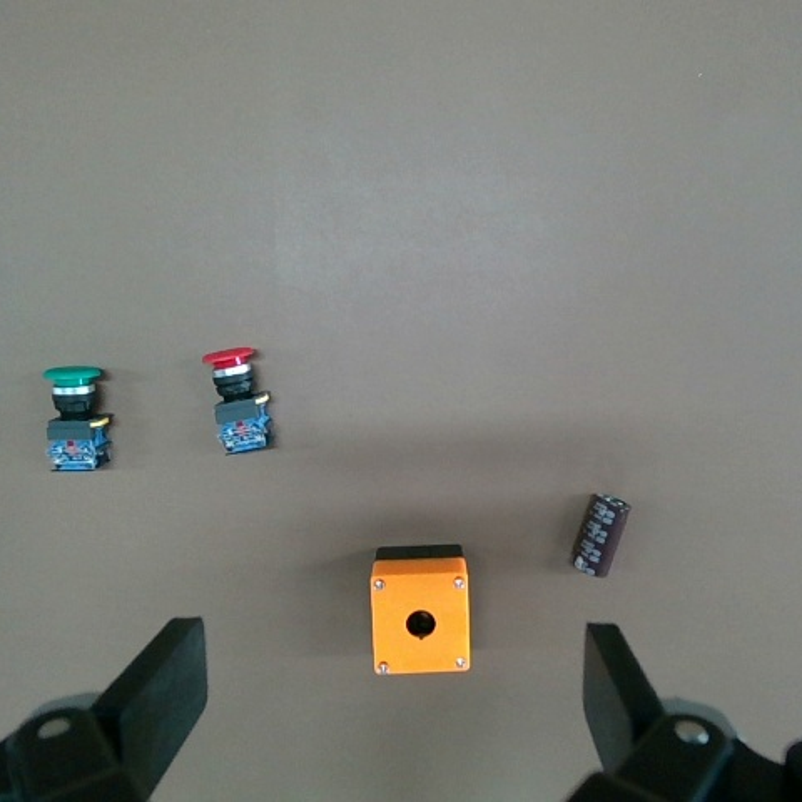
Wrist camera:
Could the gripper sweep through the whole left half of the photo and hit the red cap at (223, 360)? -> yes
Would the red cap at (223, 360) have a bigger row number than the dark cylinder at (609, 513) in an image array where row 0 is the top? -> no
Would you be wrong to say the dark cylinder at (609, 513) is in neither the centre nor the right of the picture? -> yes
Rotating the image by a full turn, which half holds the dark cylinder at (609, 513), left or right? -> right
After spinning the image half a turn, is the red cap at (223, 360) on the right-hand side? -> yes
